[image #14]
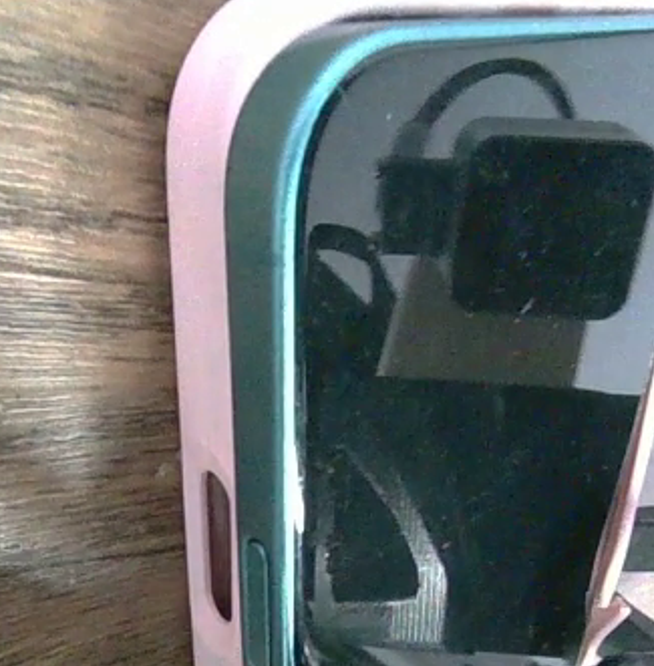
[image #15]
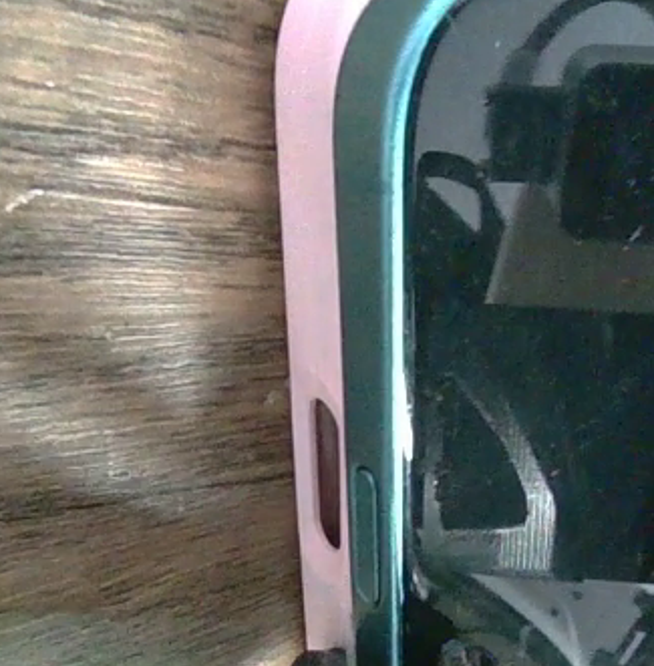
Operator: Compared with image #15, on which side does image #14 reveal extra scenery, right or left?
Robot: Right.
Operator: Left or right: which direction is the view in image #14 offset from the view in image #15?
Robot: Right.
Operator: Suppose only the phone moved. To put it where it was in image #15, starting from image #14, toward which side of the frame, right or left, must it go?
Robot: Right.
